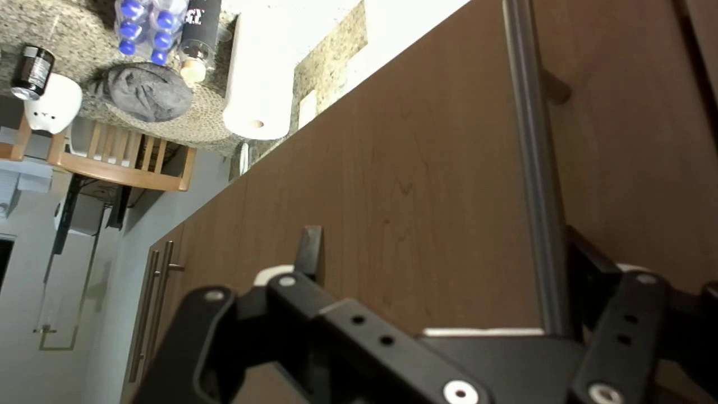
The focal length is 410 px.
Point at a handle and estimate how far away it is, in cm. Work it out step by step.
Position in the image: (148, 284)
Edges: (134, 382), (154, 250)
Size in pixels = √((154 − 134)² + (382 − 250)²) = 134 px
Real size ≈ 21.4 cm
Distance from the camera = focal length × real size ÷ size in pixels = 410 × 21.4 ÷ 134 = 65.5 cm
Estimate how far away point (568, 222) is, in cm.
16.6
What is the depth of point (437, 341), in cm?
9.2
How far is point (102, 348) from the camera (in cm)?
313.6
